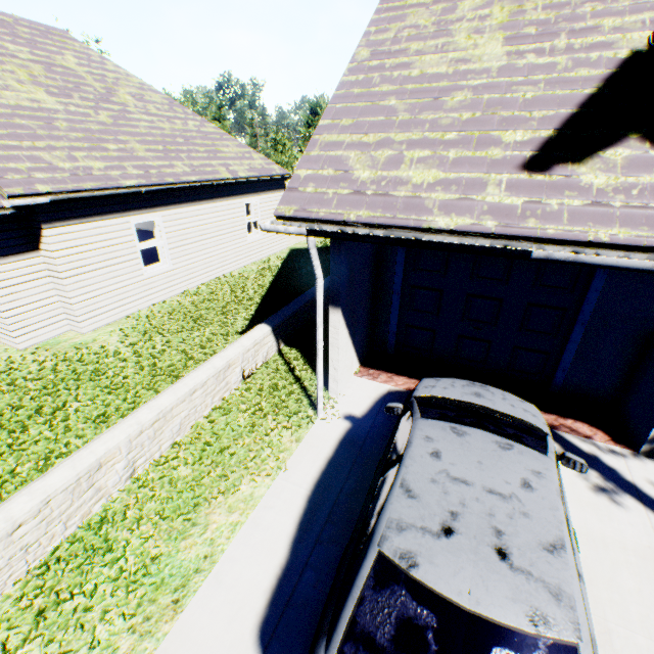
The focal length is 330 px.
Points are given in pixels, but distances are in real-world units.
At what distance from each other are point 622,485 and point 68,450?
829cm

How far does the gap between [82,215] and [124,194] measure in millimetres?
1091

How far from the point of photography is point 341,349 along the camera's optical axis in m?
5.98

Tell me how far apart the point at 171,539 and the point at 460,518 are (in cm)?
345

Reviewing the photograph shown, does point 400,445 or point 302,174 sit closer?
point 400,445

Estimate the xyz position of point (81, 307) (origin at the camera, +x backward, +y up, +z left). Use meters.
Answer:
(-8.35, 0.51, 6.28)

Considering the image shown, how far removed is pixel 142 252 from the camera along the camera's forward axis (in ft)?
51.9

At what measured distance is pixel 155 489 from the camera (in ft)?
14.8

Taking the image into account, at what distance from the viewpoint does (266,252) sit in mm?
15188

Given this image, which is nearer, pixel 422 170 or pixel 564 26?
pixel 422 170

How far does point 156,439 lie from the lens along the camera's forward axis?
4969 mm

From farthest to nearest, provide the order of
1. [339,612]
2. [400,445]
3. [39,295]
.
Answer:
1. [39,295]
2. [400,445]
3. [339,612]

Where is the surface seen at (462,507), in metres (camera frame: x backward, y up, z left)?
(-2.65, -1.46, -1.10)

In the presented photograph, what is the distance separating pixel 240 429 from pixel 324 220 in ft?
12.2

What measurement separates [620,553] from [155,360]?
8436 millimetres

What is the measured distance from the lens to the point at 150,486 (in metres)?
4.63

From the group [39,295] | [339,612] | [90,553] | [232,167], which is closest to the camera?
[339,612]

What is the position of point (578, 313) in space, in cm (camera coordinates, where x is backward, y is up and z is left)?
(-582, 25, -448)

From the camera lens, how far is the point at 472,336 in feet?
22.4

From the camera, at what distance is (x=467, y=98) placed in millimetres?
4355

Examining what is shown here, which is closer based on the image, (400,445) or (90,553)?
(400,445)

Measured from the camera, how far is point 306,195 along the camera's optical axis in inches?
173

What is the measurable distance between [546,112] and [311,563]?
5.95 meters
